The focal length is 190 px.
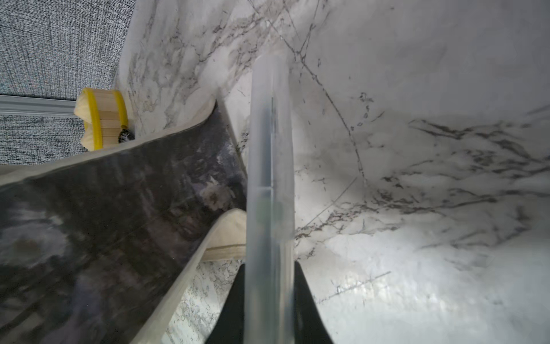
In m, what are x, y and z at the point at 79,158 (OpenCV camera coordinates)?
(-0.126, -0.006, 0.127)

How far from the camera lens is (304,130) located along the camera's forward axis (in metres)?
0.141

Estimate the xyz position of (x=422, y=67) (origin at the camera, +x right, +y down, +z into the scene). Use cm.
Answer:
(7.5, -4.6, 9.4)

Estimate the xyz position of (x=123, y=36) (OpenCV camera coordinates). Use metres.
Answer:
(-0.312, -0.262, 0.411)

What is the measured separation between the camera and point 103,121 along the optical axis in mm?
419

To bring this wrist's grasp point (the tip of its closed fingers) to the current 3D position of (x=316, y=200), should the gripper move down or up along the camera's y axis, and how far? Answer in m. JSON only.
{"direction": "up", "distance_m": 0.029}

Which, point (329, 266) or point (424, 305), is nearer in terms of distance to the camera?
point (424, 305)

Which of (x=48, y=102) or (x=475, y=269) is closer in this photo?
(x=475, y=269)

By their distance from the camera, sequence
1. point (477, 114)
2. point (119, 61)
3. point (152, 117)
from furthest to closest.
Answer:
point (119, 61) → point (152, 117) → point (477, 114)

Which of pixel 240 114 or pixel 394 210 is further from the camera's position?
pixel 240 114

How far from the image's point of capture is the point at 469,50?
8.3 cm

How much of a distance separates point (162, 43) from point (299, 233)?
327mm

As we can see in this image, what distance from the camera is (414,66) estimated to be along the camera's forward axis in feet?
0.314

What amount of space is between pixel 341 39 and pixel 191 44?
0.646 feet

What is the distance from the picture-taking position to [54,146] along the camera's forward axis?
1.922ft

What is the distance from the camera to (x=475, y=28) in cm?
8.1

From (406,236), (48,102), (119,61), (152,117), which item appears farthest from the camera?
(48,102)

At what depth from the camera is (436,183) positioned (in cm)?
9.4

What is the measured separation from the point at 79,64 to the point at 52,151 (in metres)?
0.291

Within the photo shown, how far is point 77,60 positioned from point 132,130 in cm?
20.6

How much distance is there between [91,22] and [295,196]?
51.6 centimetres

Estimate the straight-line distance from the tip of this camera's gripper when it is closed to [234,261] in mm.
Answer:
144

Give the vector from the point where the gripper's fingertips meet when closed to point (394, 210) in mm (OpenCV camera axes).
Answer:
(70, -28, 12)

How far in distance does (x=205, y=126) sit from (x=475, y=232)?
0.700 ft

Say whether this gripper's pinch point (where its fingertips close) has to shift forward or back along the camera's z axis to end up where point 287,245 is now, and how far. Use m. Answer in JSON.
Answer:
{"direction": "back", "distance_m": 0.022}

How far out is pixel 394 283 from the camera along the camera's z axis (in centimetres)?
11.1

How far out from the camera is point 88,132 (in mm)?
449
